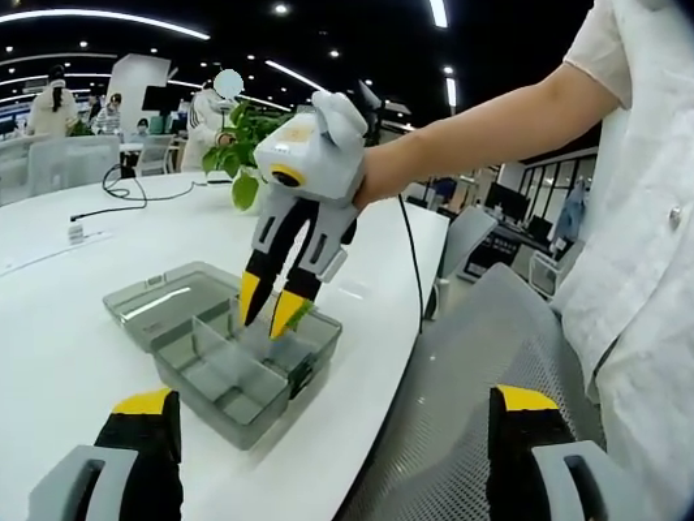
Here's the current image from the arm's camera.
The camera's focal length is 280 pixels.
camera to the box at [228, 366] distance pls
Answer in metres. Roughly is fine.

0.23 m from the camera.

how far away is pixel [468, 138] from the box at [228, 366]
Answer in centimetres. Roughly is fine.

32 cm or so.

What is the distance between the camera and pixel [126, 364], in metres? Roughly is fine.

0.19 m or so.

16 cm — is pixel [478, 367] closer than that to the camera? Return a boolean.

False

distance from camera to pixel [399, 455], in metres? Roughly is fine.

Estimated at 0.19 m.

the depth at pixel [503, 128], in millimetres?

It's about 226 mm away.

